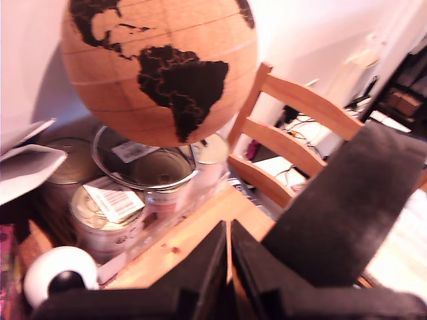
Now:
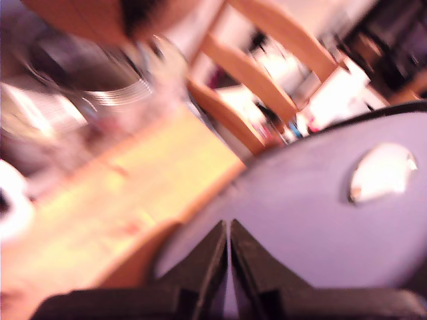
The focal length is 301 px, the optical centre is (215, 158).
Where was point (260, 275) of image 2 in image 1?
on the gripper
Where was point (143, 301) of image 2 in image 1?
on the gripper
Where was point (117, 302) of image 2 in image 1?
on the gripper
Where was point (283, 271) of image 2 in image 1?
on the gripper
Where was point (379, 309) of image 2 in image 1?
on the gripper
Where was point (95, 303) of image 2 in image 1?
on the gripper
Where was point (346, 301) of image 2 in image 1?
on the gripper
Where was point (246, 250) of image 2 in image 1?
on the gripper
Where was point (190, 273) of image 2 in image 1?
on the gripper
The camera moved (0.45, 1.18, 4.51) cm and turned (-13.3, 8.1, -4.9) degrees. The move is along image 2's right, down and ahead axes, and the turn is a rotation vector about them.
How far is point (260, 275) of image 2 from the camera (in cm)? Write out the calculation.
Match in image 1: it moves with the camera, so can't triangulate
Depth by eye ~ 8.4 cm
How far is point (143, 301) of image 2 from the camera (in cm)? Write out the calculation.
Match in image 1: it moves with the camera, so can't triangulate
Depth by eye ~ 5.6 cm
